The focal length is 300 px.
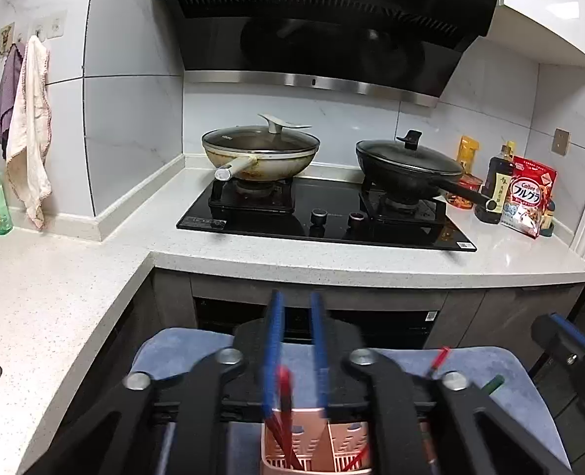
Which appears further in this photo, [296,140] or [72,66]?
[296,140]

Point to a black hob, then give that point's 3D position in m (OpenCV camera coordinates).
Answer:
(326, 220), at (0.080, -0.042, 0.722)

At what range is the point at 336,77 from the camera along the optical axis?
0.880m

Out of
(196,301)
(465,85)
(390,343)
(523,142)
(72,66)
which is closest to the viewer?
(72,66)

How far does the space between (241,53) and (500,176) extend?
922 millimetres

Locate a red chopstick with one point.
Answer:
(284, 390)

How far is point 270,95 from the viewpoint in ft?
3.214

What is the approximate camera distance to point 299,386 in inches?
16.30

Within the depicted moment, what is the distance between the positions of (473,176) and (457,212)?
0.216 m

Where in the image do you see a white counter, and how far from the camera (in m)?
(50,293), 0.416 m

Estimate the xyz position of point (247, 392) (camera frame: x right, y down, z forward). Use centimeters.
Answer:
(-1.1, 3.9, 6.8)

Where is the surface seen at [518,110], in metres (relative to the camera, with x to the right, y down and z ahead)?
(0.967, -0.525, 0.944)

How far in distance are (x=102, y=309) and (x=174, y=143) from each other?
0.738 metres

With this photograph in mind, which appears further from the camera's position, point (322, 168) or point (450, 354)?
point (322, 168)

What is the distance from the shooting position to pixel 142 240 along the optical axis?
61.7 centimetres

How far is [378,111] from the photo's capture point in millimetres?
996

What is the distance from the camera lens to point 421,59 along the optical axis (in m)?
0.773

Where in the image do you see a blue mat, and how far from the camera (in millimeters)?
[483, 372], 430 millimeters

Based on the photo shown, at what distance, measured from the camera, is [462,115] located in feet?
3.221

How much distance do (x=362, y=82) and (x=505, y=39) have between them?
610 mm

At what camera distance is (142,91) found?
68.0 centimetres
